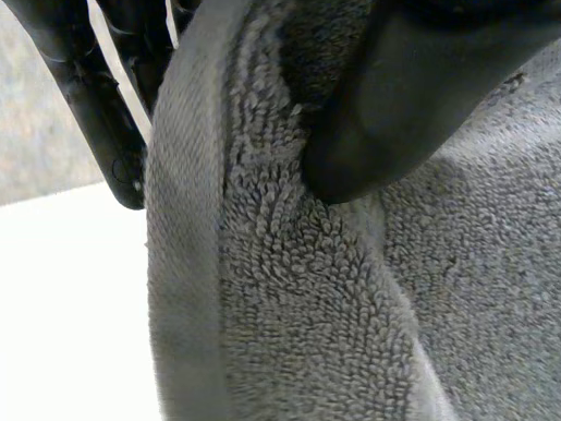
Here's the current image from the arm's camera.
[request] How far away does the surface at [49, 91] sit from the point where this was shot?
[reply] 0.607 metres
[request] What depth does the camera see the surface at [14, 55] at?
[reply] 0.573 metres
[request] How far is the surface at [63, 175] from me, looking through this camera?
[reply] 0.651 metres
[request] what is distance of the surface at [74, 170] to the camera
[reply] 0.657 metres
